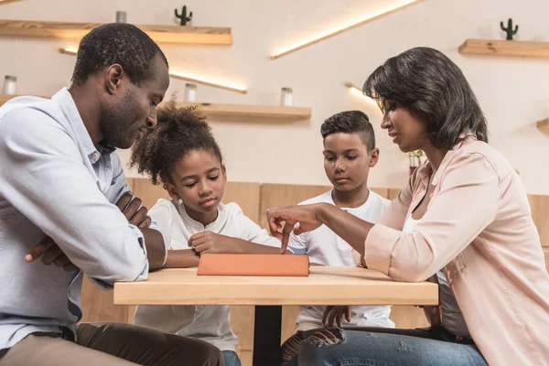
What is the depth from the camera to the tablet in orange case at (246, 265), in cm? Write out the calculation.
Edge pixels: (198, 264), (309, 265)
Actual span across the view: about 25.9 cm
Span in pixels = sqrt((309 - 198)^2 + (265 - 264)^2) = 111 px
Focal length: about 610 px
Depth = focal length * actual span / span in pixels = 610 * 25.9 / 111 = 142.3 cm
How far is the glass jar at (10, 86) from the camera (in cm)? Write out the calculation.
Edge pixels: (9, 75), (9, 94)
Actual span across the view: about 14.0 cm
Span in pixels = 94 - 75 = 19 px
Depth = focal length * actual span / span in pixels = 610 * 14.0 / 19 = 449.5 cm
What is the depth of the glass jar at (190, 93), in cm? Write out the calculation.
Edge pixels: (191, 82), (189, 102)
Actual span across the view: about 13.7 cm
Span in pixels = sqrt((191 - 189)^2 + (102 - 82)^2) = 20 px
Depth = focal length * actual span / span in pixels = 610 * 13.7 / 20 = 417.9 cm
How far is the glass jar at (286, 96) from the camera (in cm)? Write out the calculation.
Edge pixels: (287, 87), (286, 106)
Actual span across the view: about 13.6 cm
Span in pixels = sqrt((287 - 286)^2 + (106 - 87)^2) = 19 px
Depth = focal length * actual span / span in pixels = 610 * 13.6 / 19 = 436.6 cm
